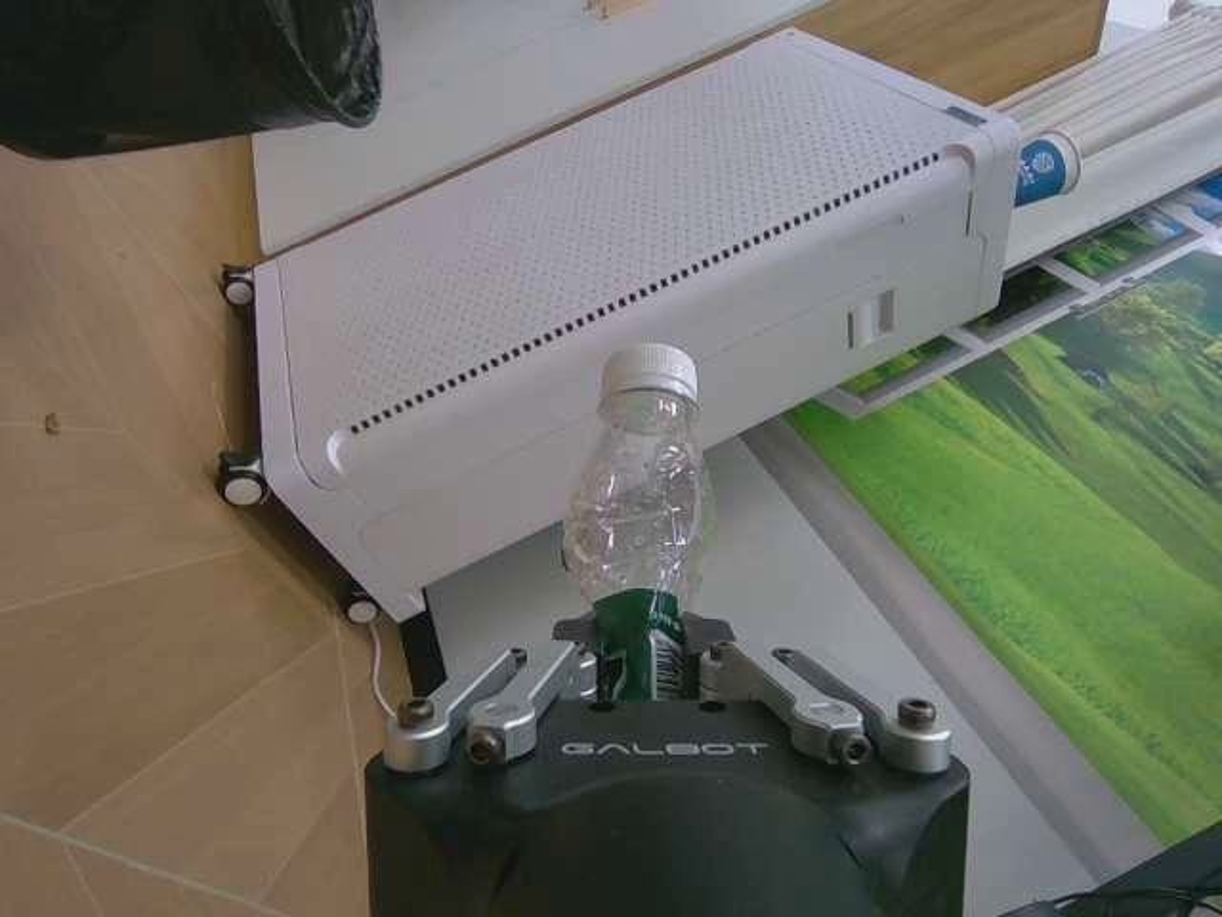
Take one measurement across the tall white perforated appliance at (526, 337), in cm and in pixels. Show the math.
Physical size ≈ 97.9 cm
Opposite edges: (266, 476), (971, 103)
Size in the image = √((971 - 266)² + (476 - 103)²) = 798 px
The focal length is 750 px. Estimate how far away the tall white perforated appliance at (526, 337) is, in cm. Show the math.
Depth = focal length × physical size / size in the image = 750 × 97.9 / 798 = 92.0 cm
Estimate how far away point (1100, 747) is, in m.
0.876
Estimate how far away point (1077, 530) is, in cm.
105.9
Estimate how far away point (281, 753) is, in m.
0.728
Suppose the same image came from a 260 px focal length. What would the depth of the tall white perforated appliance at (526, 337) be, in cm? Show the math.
Depth = focal length × physical size / size in the image = 260 × 97.9 / 798 = 31.9 cm
